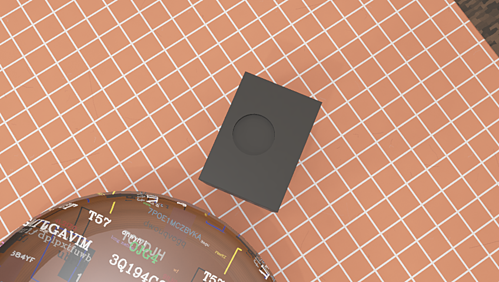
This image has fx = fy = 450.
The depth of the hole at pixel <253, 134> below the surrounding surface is 3 mm.
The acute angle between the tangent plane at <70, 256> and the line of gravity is 90°.
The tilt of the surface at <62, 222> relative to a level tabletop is 35°.
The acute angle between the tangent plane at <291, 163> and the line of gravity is 90°.
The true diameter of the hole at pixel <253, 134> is 24 mm.
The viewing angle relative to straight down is 9°.
